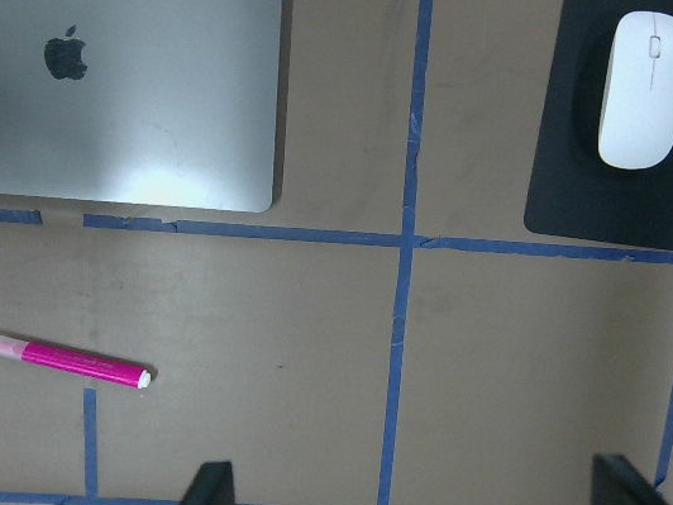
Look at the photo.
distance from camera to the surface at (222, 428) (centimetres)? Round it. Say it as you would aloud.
Forty-nine centimetres.
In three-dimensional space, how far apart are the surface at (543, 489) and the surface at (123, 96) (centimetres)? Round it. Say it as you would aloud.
Forty-six centimetres.
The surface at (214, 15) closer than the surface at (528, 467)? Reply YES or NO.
YES.
